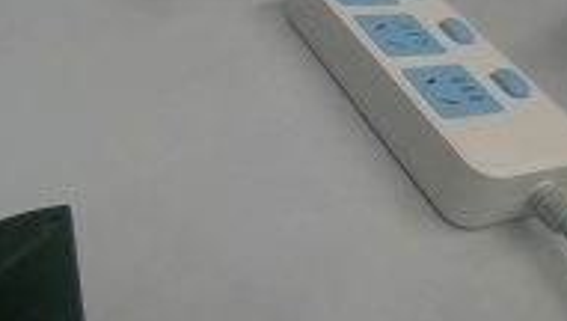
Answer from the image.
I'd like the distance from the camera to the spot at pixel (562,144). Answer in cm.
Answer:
25.0
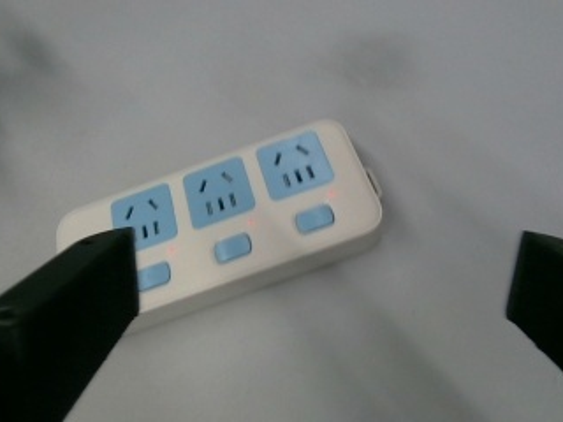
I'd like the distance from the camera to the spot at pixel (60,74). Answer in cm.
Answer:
31.2
